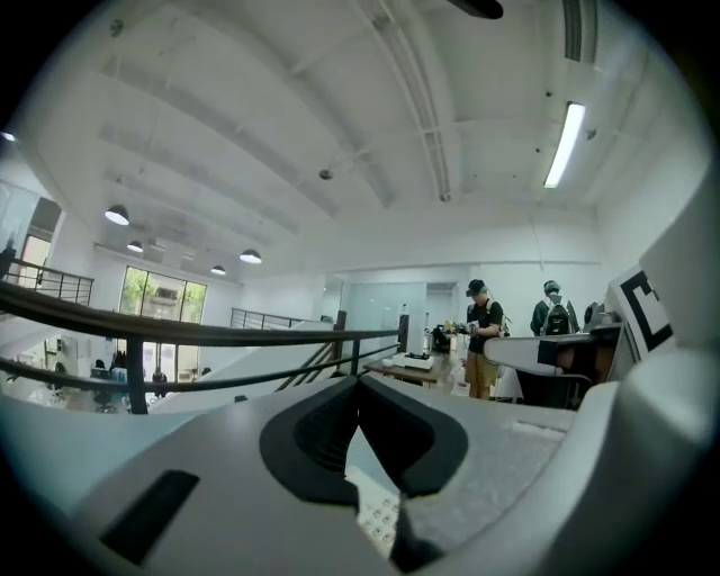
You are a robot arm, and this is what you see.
<question>depth from camera for the spot at (x=242, y=196)</question>
<answer>~3.16 metres</answer>
<question>Depth reading at the spot at (x=288, y=244)?</question>
<answer>~4.82 metres</answer>
<question>Distance from the spot at (x=205, y=252) to the spot at (x=271, y=333)?</question>
<answer>~6.75 metres</answer>
<question>Out of the spot at (x=408, y=249) and the spot at (x=205, y=252), which is closer in?</question>
<answer>the spot at (x=408, y=249)</answer>
<question>What's farther from the viewpoint: the spot at (x=289, y=257) or the spot at (x=271, y=333)?</question>
<answer>the spot at (x=289, y=257)</answer>
